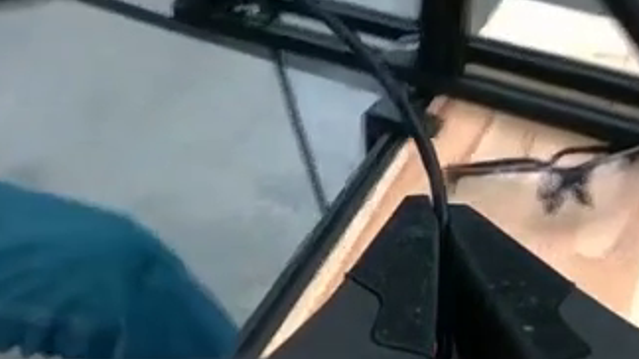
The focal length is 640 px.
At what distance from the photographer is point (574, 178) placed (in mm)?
412

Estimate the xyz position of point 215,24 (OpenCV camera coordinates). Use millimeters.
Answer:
(-97, -148, 606)

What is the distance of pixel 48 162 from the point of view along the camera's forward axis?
5.313 feet

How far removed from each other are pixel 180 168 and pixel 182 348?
925 mm

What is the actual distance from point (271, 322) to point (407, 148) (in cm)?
17.2

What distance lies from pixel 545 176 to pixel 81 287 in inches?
17.29

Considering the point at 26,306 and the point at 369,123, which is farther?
the point at 26,306

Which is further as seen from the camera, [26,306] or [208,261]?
[208,261]

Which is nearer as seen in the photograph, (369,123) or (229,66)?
(369,123)

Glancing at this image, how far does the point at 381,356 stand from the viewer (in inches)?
2.38

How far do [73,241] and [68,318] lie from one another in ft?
0.236

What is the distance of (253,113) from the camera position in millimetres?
1698

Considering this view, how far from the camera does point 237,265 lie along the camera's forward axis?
1.364m

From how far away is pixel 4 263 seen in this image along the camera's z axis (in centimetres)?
62.5

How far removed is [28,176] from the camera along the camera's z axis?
5.222 feet

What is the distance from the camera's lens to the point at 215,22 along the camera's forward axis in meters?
0.605

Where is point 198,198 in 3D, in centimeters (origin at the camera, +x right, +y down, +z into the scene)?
(-27.2, 3.9, 149.9)

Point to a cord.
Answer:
(381, 70)
